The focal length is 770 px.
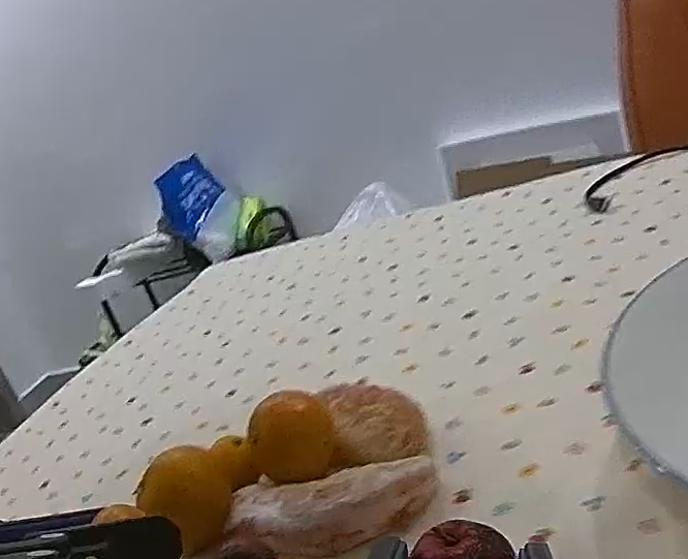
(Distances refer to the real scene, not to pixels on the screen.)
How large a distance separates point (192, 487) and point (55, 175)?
2407 millimetres

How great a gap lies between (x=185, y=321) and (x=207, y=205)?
1.525 m

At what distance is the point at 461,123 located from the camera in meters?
1.862

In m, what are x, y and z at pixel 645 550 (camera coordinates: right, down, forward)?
(0.090, 0.081, 0.209)

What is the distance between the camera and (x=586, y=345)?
33.4 centimetres

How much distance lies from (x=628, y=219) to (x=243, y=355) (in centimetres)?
26.0

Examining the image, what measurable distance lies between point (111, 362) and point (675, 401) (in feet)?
1.501

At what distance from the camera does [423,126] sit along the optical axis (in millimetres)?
1905

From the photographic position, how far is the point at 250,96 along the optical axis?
2062mm

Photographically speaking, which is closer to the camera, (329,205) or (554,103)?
(554,103)

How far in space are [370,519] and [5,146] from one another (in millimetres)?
2624

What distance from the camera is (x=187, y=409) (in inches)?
17.43

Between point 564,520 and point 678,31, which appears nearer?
point 564,520

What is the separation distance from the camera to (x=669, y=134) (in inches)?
23.24

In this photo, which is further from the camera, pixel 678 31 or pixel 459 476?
pixel 678 31

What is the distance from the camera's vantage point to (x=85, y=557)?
7.01 inches

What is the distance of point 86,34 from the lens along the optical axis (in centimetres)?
220.1

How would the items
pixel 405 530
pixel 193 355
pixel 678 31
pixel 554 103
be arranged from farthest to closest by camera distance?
1. pixel 554 103
2. pixel 678 31
3. pixel 193 355
4. pixel 405 530

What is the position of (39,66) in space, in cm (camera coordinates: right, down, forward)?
(-100.2, -70.4, 231.9)

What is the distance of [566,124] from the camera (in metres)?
1.734

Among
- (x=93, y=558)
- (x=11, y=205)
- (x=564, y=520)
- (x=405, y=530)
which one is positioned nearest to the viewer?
(x=93, y=558)

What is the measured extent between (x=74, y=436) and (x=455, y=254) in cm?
28.0

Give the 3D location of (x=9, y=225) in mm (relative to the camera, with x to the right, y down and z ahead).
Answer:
(-1242, -223, 2672)
